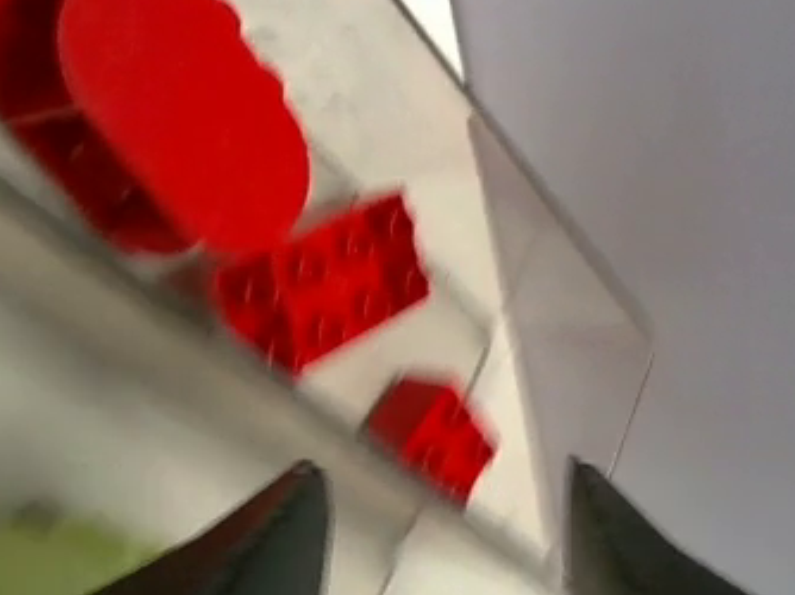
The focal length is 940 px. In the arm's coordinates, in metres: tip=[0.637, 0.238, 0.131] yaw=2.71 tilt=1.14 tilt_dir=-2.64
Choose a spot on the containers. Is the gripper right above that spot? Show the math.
Containers: at (543, 308)
Going straight down, the gripper lands at: (110, 433)
Error right in the picture ≈ 0.137 m
Error up in the picture ≈ 0.030 m
Picture right, in the arm's axes = (cos(yaw), sin(yaw)) = (cos(2.71), sin(2.71)) = (-0.908, 0.418)
Picture up, in the arm's axes = (-sin(yaw), cos(yaw)) = (-0.418, -0.908)
Move = error right · picture right + error up · picture up = 0.137 · (-0.908, 0.418) + 0.030 · (-0.418, -0.908) = (-0.137, 0.030) m
Target = tip + move = (0.637, 0.238) + (-0.137, 0.030) = (0.500, 0.268) m
Length of the move = √((-0.137)² + 0.030²) = 0.140 m
Lined up (within 0.02 m)? 0.140 ≥ 0.02, so no
